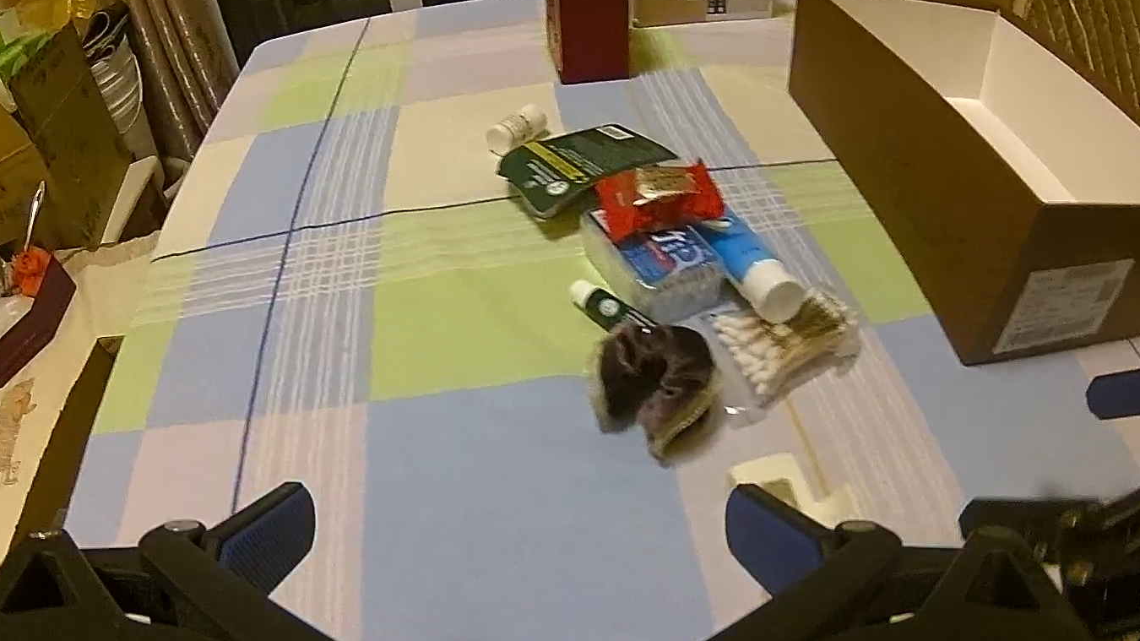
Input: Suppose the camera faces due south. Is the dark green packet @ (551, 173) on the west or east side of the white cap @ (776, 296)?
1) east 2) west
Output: 1)
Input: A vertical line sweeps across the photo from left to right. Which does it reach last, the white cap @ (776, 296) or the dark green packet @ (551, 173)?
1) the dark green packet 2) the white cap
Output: 2)
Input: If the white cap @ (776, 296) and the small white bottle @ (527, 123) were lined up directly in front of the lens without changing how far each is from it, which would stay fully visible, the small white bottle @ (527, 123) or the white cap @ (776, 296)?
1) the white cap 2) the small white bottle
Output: 1)
